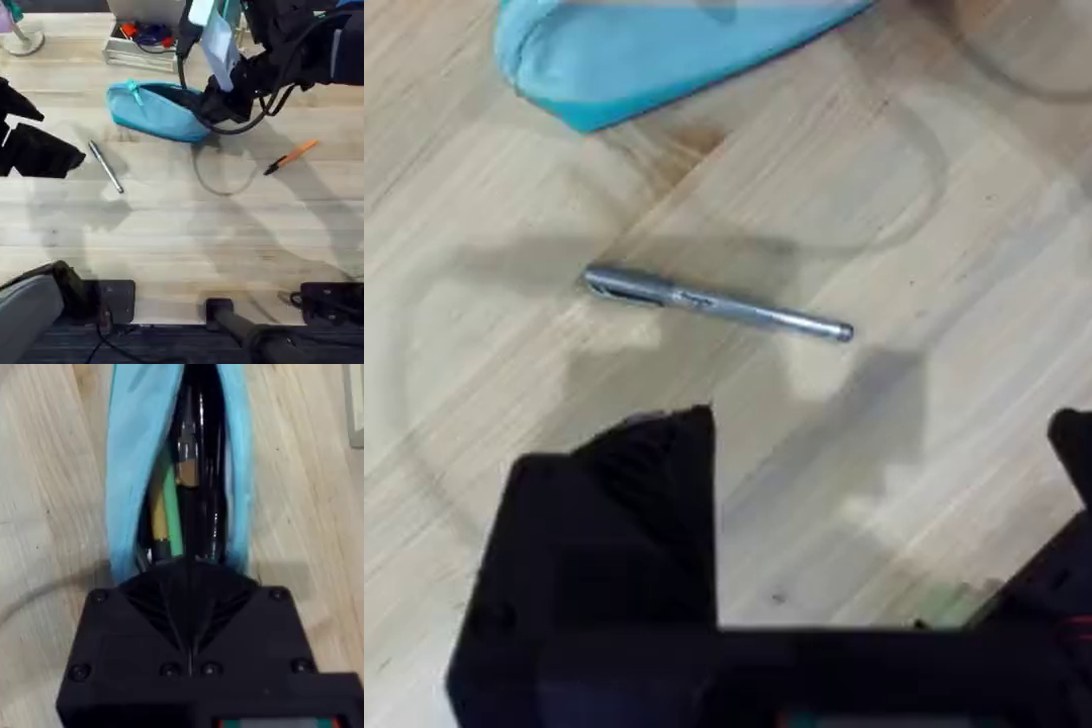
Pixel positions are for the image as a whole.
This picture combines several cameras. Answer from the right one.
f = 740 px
dist the point at (887, 335) to the silver pen at pixel (718, 304)? Tell me briefly.
Answer:
Looks like 9.4cm.
How far does the silver pen at pixel (718, 304) lie from the point of view of this shot? Tell me briefly.
Answer:
37.9cm, roughly.
The point at (379, 619) is how far from the point at (884, 104)? Tell me briefly.
Answer:
I get 37.5cm.
Can you tell how far the point at (717, 274) is from the camera? Tell me briefly.
Answer:
The camera is 38.5cm from the point at (717, 274).
Tell me the distance from the viewpoint to the point at (379, 619). Tell me briefly.
Answer:
About 37.6cm from the camera.
does the point at (887, 335) sit further than 90cm away from the lens
Return a boolean.
Answer:
false
